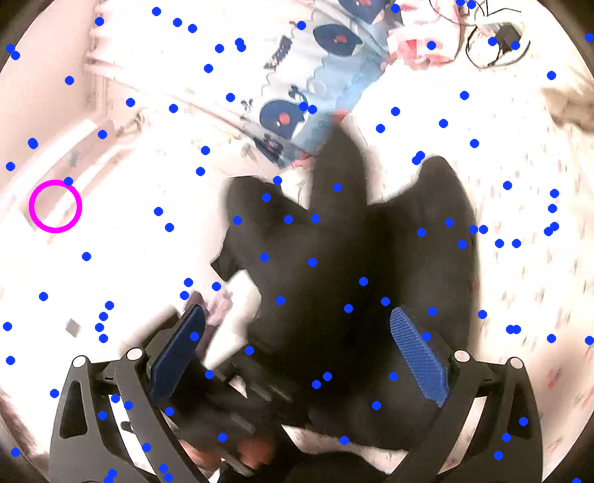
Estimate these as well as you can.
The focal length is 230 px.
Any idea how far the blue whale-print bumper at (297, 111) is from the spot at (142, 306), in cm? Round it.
131

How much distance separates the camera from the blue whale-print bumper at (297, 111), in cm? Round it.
102

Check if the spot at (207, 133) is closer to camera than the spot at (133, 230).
No

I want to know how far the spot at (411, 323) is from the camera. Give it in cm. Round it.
9

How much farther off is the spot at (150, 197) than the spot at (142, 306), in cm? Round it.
26

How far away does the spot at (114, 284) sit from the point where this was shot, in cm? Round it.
98

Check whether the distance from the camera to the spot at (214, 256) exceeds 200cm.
No

